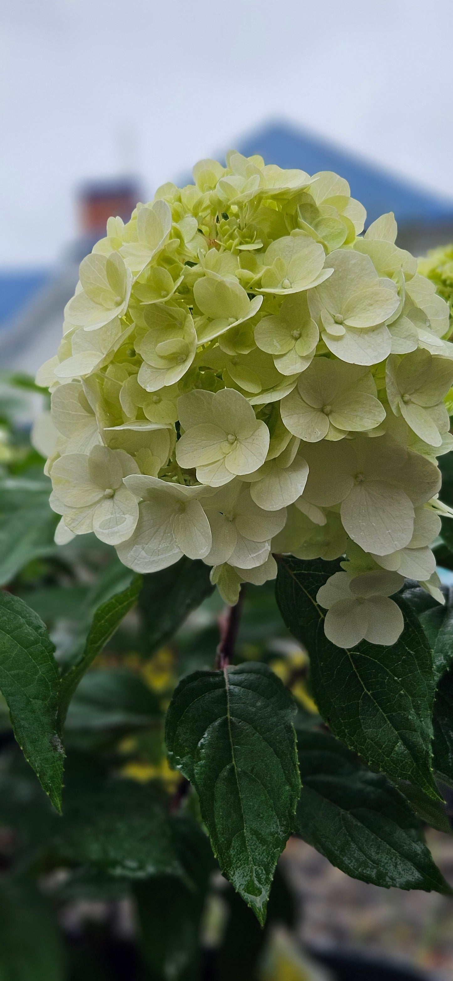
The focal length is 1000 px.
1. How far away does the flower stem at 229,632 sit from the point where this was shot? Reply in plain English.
I'd say 17.9 in.
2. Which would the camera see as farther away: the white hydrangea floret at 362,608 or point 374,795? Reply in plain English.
My answer is point 374,795.
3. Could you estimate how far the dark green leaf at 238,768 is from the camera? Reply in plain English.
It's 14.4 in away.
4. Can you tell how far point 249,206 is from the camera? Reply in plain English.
Roughly 14.3 in.
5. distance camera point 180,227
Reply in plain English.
Depth: 14.5 in.
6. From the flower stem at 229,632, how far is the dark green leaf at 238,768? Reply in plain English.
3.8 in or so.
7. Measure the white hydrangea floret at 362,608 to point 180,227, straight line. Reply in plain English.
About 6.1 in, straight-line.
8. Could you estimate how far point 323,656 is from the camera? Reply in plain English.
Close to 15.0 in.
